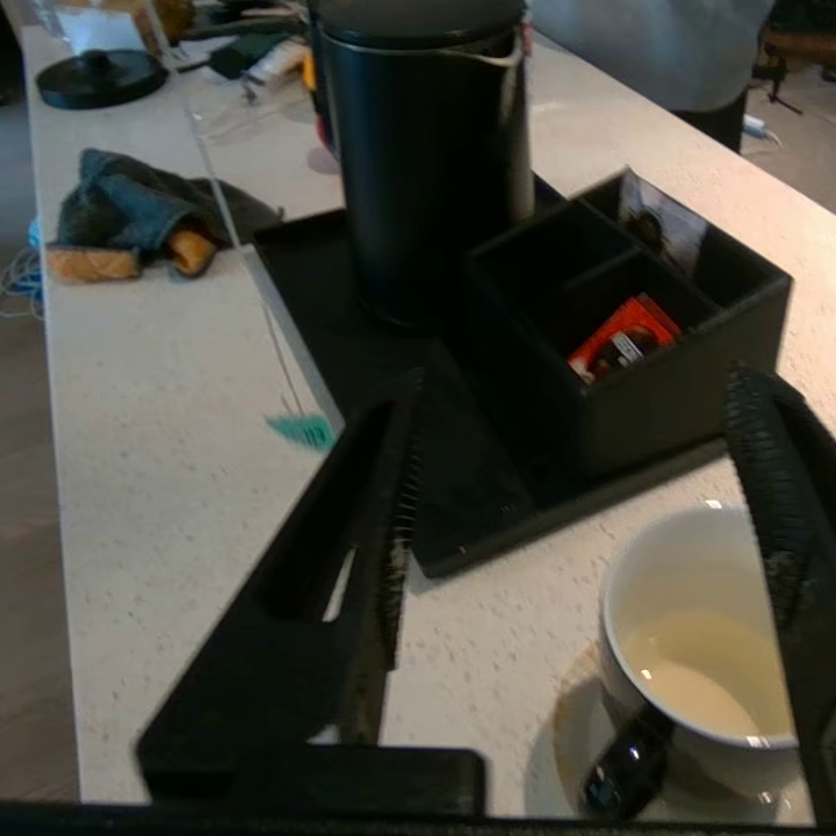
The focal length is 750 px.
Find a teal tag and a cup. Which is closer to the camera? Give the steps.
Teal tag: at (300, 431), depth ≈ 45.3 cm
Cup: at (703, 650), depth ≈ 30.8 cm
Comparison: 30.8 < 45.3
Answer: cup
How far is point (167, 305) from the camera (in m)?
0.551
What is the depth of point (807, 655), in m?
0.086
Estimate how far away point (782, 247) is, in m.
0.577
